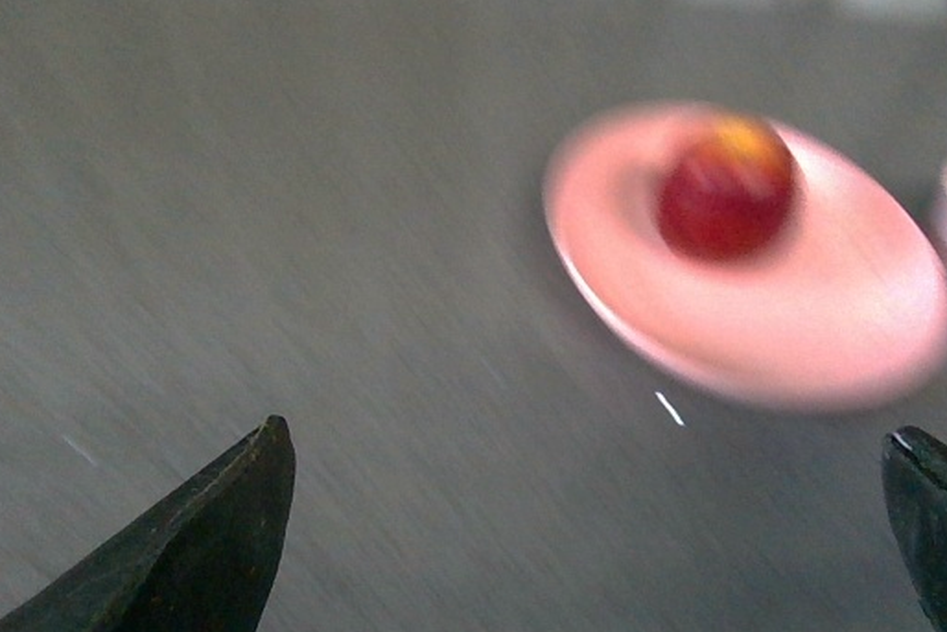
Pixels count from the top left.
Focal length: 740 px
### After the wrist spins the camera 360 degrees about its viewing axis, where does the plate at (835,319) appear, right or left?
Right

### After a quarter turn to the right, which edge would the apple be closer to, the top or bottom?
Bottom

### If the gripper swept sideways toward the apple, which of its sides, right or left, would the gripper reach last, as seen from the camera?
Right

